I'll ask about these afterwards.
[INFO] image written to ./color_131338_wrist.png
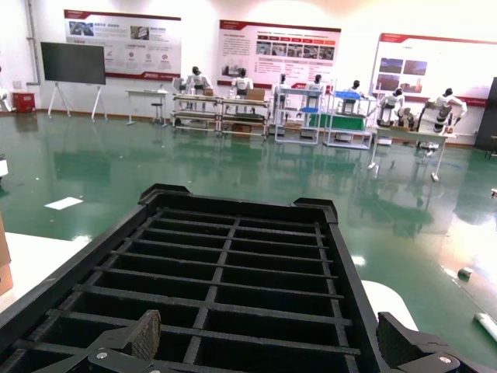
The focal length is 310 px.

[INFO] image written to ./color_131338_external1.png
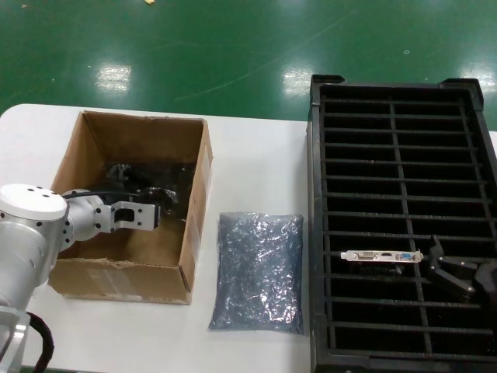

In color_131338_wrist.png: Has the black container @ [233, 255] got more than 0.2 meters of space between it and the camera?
yes
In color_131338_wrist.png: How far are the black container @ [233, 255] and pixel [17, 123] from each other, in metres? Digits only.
6.75
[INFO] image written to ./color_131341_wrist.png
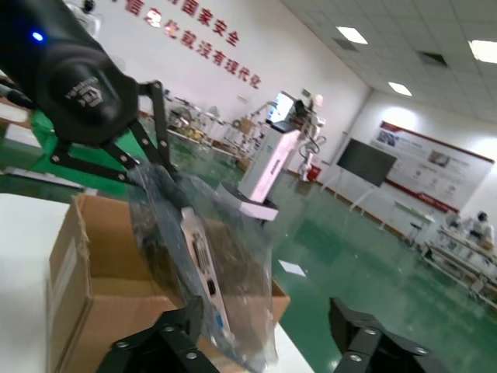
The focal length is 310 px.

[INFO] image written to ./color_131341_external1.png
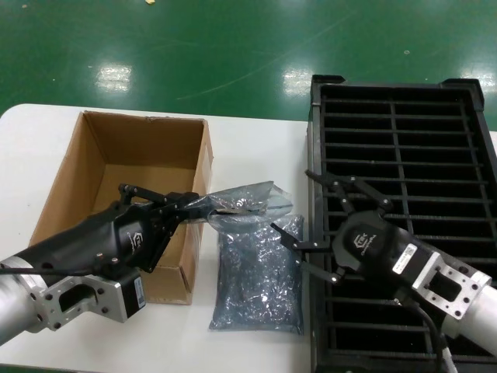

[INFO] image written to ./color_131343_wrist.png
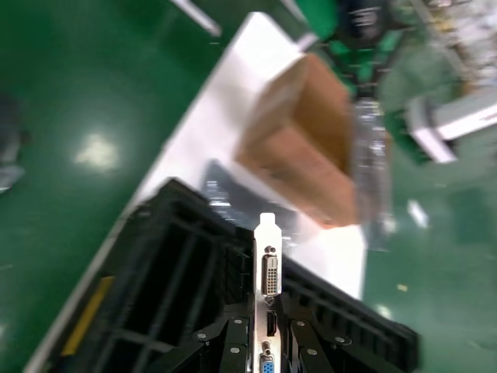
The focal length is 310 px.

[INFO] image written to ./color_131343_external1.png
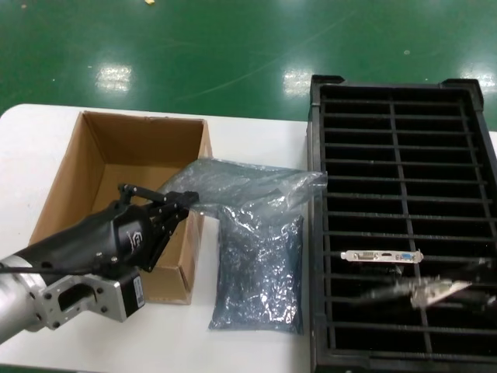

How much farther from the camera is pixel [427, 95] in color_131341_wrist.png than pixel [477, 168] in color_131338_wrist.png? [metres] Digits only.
1.09
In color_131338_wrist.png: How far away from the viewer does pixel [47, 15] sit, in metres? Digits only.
5.94
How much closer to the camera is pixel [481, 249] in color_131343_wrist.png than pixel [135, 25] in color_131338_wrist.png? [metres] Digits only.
2.30
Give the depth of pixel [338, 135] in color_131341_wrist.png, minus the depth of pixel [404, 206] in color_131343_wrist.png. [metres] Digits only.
4.68
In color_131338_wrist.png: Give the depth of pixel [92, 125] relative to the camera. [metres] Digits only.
5.86
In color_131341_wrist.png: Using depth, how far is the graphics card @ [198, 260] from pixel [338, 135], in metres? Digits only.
7.60
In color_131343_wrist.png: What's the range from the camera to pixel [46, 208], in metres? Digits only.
1.00
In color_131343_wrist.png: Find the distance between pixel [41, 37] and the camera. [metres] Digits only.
1.17
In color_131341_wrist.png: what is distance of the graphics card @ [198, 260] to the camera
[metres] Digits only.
0.22
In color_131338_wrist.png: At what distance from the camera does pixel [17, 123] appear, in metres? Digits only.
5.52
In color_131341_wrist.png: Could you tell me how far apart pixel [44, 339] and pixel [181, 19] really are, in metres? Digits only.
5.91
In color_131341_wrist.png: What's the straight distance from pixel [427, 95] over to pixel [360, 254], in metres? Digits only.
3.92
